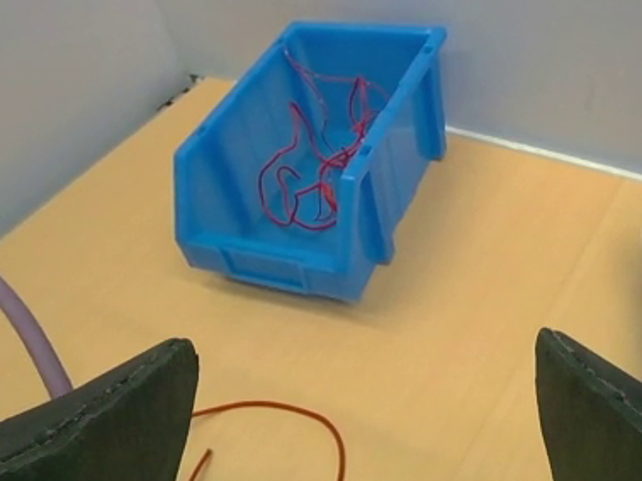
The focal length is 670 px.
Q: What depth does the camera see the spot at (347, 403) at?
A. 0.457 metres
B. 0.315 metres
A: A. 0.457 metres
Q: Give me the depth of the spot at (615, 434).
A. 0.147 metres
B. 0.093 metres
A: B. 0.093 metres
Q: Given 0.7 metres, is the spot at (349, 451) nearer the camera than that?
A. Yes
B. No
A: A. Yes
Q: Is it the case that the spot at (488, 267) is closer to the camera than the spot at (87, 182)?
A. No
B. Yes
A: B. Yes
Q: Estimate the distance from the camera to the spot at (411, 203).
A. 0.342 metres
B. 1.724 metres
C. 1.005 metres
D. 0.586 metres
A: D. 0.586 metres
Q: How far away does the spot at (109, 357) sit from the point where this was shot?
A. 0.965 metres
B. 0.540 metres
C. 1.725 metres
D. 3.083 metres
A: B. 0.540 metres
